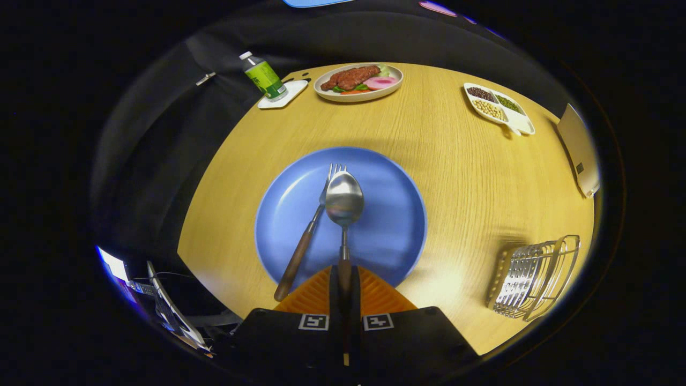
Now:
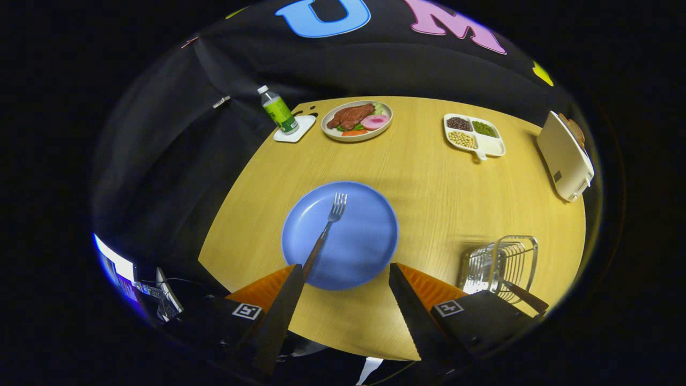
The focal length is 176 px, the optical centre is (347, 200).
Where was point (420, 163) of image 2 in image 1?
[443, 130]
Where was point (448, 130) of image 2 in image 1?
[471, 97]
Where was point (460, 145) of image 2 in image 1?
[488, 114]
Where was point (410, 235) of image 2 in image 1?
[439, 225]
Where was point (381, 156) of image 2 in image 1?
[392, 118]
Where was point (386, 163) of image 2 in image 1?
[400, 127]
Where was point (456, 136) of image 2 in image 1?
[483, 106]
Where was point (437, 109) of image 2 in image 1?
[452, 78]
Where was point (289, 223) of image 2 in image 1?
[267, 207]
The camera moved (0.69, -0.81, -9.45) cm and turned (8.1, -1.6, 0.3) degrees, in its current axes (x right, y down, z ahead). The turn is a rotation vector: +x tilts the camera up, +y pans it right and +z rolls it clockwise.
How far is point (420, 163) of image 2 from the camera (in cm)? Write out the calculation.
Match in image 1: (443, 130)
Lens distortion: too large to triangulate
Depth ≈ 32.8 cm
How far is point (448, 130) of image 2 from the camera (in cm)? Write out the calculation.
Match in image 1: (471, 97)
Lens distortion: too large to triangulate
Depth ≈ 34.0 cm
